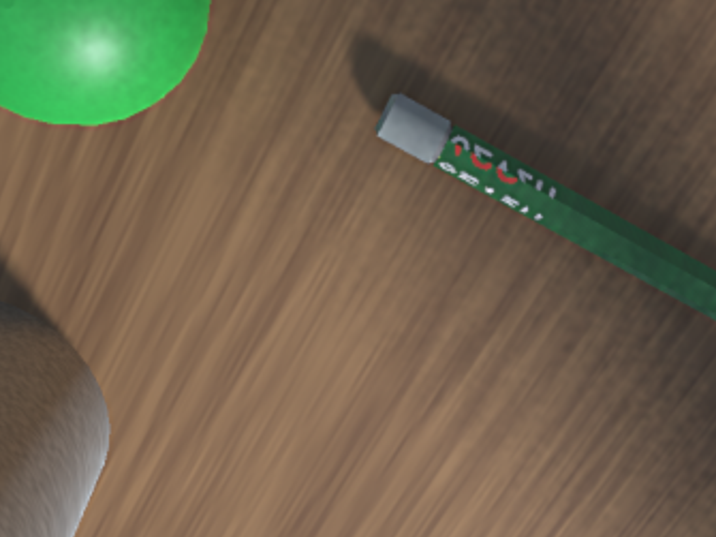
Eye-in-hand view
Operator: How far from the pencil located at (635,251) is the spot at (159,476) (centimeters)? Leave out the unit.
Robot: 11.2
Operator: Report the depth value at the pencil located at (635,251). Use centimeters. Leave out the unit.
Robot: 19.0
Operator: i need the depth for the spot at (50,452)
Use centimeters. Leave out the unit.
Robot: 19.3
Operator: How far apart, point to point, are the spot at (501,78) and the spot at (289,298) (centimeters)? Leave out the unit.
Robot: 6.0
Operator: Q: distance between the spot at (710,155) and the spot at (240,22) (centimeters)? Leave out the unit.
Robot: 8.8
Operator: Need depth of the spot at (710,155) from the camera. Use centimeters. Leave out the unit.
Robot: 19.0
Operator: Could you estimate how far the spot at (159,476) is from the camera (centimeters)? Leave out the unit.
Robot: 23.0
